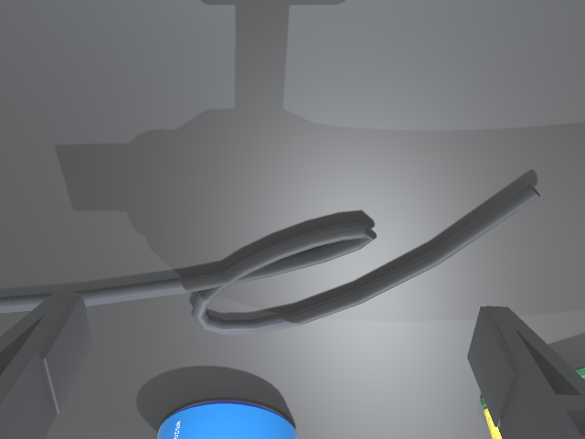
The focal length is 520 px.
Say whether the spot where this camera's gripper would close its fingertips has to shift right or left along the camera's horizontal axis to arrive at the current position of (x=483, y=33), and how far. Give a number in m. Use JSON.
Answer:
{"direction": "right", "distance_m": 0.062}

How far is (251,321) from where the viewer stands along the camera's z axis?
0.25m

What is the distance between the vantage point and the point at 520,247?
0.22m

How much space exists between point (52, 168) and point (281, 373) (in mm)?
160

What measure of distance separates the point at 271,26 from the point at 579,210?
14.3cm

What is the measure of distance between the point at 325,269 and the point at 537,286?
9.9 centimetres

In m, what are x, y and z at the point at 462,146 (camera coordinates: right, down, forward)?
(0.062, -0.026, 0.190)

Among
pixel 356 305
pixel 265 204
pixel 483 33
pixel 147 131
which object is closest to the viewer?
pixel 483 33

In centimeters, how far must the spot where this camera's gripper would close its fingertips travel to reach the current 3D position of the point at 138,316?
17.0

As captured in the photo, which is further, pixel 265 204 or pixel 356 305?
pixel 356 305

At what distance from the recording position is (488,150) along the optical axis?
191mm

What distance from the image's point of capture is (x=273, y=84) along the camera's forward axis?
17.3 cm

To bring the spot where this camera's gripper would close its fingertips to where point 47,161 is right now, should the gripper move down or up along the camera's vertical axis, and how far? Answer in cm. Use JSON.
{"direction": "up", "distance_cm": 4.2}

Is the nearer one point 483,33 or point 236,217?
point 483,33

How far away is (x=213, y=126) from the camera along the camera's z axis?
0.601 feet

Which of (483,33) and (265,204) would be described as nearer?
(483,33)

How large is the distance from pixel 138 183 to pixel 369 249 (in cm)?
9.8

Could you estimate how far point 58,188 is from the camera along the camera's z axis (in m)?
0.20

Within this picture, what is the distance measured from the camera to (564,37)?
0.538ft

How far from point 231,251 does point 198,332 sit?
0.06 meters

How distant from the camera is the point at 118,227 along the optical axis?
0.700ft

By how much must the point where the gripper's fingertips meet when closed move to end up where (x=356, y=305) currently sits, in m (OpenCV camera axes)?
(0.033, 0.021, 0.148)

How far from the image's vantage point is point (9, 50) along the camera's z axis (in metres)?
0.16

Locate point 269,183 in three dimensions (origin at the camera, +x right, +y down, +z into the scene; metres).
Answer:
(-0.009, -0.014, 0.200)

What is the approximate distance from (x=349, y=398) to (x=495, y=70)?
20.3 centimetres

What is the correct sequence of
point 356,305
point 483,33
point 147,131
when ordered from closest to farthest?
point 483,33
point 147,131
point 356,305

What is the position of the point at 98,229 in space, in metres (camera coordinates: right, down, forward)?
(-0.079, 0.004, 0.214)
